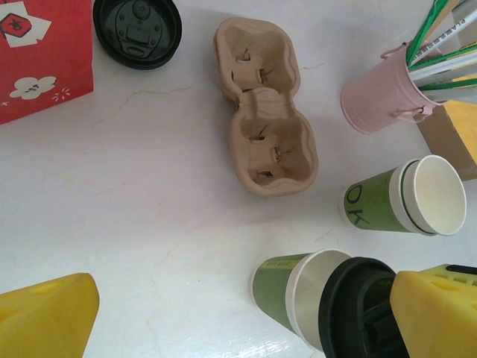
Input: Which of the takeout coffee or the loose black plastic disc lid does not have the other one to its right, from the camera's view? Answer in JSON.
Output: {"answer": "the takeout coffee"}
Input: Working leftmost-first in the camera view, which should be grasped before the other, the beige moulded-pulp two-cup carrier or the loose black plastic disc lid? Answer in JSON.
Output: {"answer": "the loose black plastic disc lid"}
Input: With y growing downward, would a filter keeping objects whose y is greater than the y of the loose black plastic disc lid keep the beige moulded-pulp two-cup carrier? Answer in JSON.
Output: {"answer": "yes"}
